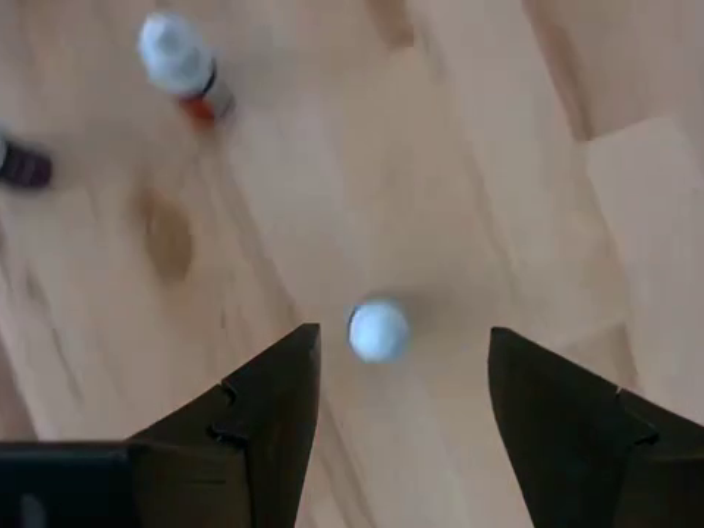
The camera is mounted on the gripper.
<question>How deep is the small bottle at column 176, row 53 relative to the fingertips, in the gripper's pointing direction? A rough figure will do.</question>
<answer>5 cm</answer>
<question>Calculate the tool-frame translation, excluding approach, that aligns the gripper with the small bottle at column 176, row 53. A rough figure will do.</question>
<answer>Left by 6 cm / up by 7 cm</answer>
